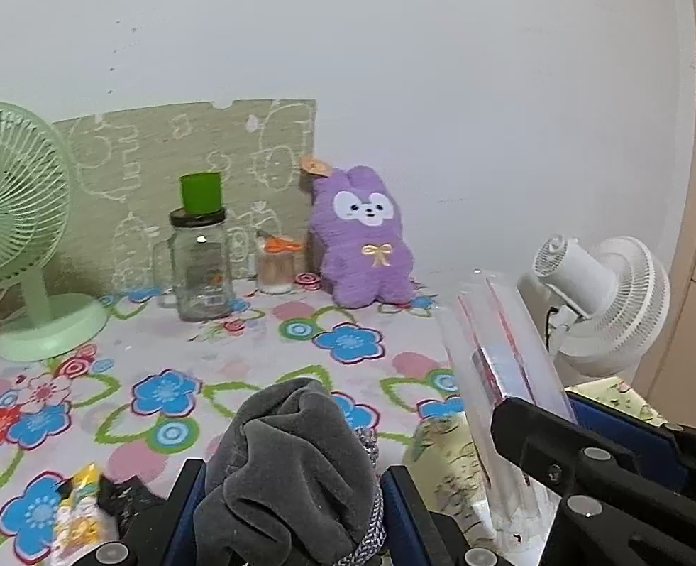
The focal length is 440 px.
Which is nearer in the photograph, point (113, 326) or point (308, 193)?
point (113, 326)

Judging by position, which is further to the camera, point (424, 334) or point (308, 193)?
point (308, 193)

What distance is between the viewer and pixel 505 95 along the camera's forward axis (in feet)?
2.381

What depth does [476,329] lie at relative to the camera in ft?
0.543

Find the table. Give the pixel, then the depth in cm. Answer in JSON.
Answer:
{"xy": [161, 354], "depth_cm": 46.5}

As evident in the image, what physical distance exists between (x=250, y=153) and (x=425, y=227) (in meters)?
0.328

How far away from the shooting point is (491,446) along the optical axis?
0.439 feet

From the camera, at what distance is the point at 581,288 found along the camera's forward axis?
2.336ft

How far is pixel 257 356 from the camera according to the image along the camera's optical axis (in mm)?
474

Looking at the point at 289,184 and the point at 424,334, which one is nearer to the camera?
the point at 424,334

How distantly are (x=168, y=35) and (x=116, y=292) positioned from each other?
16.01 inches

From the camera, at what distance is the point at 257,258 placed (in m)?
0.626

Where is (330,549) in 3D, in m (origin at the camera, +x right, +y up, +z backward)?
(-0.002, -0.058, -0.083)

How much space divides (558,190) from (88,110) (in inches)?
34.31

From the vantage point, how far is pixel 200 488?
9.1 cm

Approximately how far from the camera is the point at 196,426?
35.7cm

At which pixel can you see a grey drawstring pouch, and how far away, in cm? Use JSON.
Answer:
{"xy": [289, 503], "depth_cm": 8.2}

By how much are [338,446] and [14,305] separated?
70.8 centimetres

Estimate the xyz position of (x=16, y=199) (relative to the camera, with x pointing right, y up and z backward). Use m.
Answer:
(-0.324, 0.100, -0.342)
